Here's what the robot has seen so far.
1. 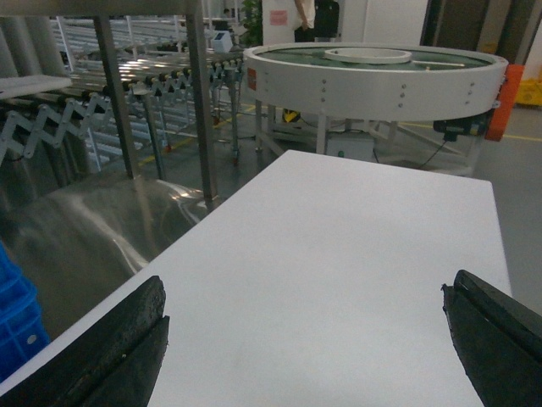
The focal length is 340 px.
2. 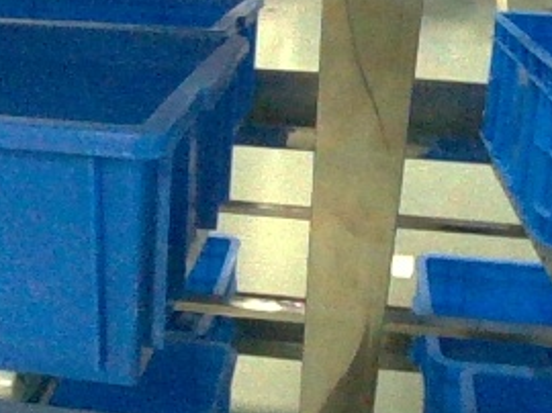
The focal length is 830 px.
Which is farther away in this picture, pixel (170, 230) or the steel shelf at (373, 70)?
Pixel (170, 230)
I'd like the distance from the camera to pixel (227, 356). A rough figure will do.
Approximately 1.06m
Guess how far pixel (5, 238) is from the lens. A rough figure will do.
Approximately 0.49m
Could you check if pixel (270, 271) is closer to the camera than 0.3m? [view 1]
No
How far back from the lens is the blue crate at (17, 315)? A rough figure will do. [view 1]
Approximately 0.38m
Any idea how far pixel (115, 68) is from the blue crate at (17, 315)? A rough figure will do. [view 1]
Approximately 1.07m
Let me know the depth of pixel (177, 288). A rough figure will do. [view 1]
Approximately 0.47m
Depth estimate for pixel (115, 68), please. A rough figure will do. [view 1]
Approximately 1.20m
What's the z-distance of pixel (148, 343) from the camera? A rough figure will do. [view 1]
Approximately 0.09m
